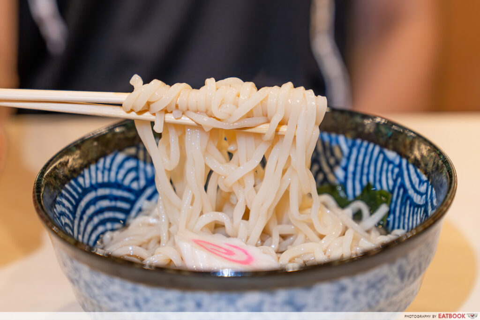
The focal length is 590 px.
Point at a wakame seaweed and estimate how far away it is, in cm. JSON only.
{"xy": [363, 196], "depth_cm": 30.1}
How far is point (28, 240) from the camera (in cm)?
29.9
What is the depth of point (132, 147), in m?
0.296
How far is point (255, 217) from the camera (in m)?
0.262
